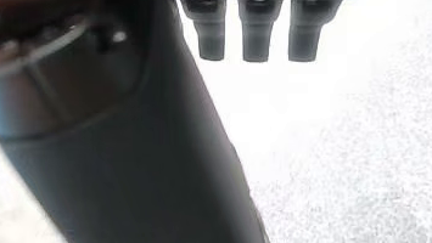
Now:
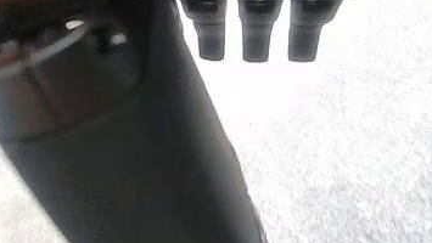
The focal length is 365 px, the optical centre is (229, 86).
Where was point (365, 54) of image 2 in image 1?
[413, 59]
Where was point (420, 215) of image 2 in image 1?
out of view
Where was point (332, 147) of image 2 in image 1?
[383, 154]
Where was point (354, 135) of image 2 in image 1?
[406, 142]
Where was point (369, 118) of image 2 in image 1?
[421, 124]
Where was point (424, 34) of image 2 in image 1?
out of view
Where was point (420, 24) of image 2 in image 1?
out of view
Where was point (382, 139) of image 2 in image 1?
out of view
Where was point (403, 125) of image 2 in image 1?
out of view
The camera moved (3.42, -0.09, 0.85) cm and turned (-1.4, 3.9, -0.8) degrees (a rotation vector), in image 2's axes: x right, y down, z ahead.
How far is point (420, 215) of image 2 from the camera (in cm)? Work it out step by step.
Match in image 1: out of view, so can't triangulate
Depth ≈ 43.7 cm
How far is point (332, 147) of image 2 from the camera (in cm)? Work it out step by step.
Match in image 1: (383, 154)
Lens distortion: small
Corrected for the turn = (383, 154) rotated by (1.4, -3.9, 0.8) degrees = (353, 145)
Disparity in x = 353 − 332 = 21 px
Pixels from centre = 353 − 229 = 124 px
Depth = (focal length × move right − pixels from centre × move ahead) ÷ disparity = (365 × 3.42 − 124 × 0.85) ÷ 21 = (1248.3 − 105.4) ÷ 21 = 1142.9 ÷ 21 = 54.4 cm
